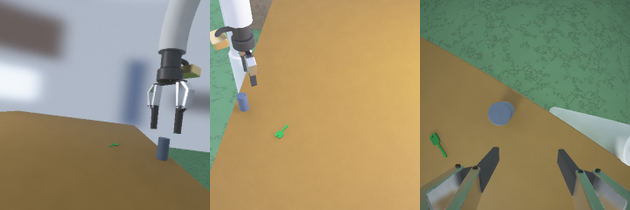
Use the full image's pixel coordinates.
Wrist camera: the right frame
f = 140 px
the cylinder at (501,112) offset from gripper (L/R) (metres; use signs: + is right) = -0.04
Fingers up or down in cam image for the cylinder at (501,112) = up
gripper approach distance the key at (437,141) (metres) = 0.07
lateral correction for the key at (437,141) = left
